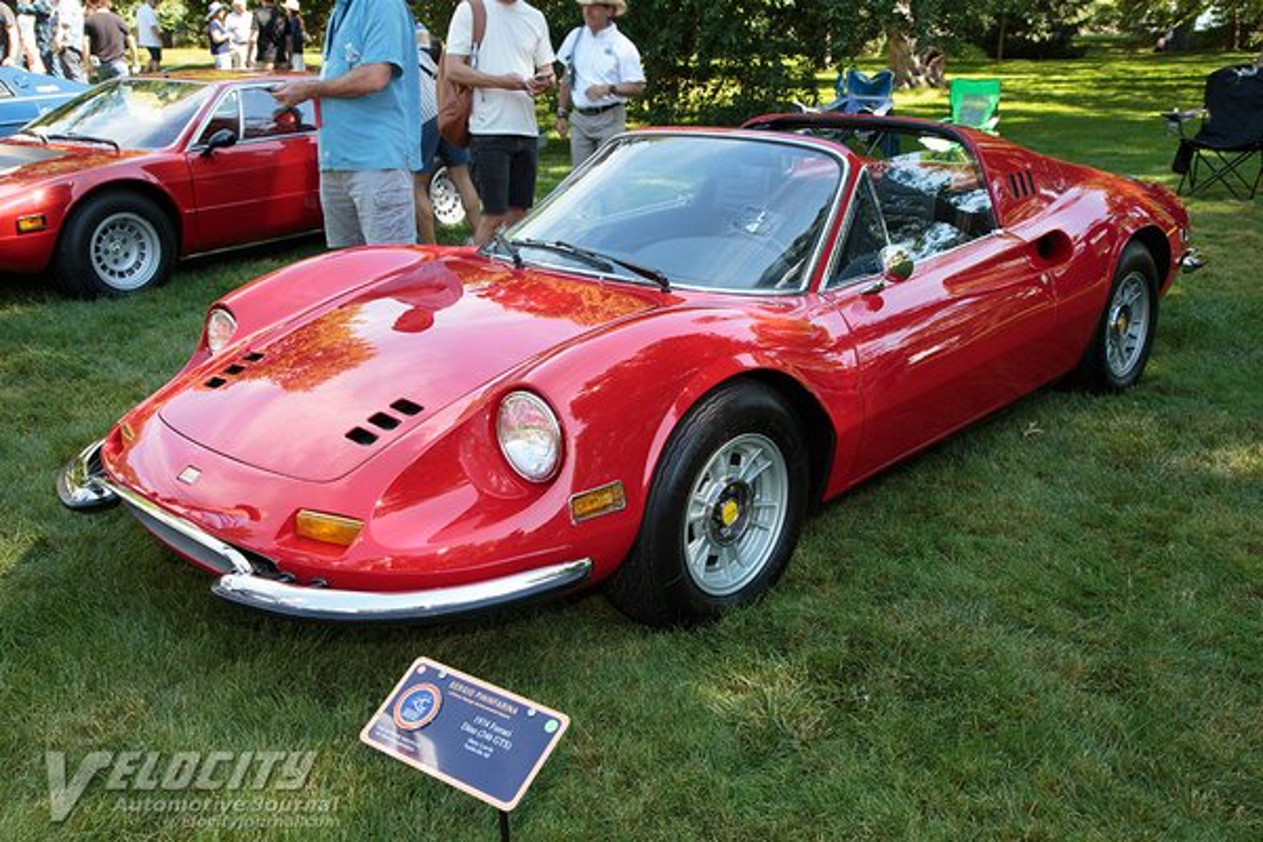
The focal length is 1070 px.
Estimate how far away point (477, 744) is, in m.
1.863
